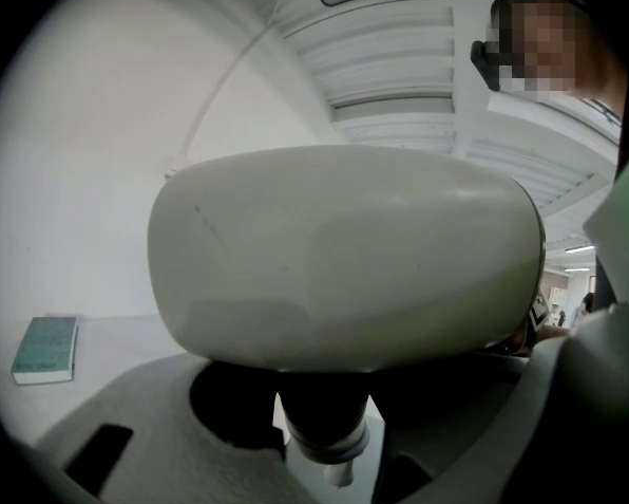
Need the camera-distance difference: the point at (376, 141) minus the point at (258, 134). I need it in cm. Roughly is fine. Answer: ~97 centimetres
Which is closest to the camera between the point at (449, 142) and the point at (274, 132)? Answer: The point at (274, 132)
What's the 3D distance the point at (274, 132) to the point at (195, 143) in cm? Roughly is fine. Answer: ~51 centimetres
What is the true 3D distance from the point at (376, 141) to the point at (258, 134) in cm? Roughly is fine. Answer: ~165 centimetres
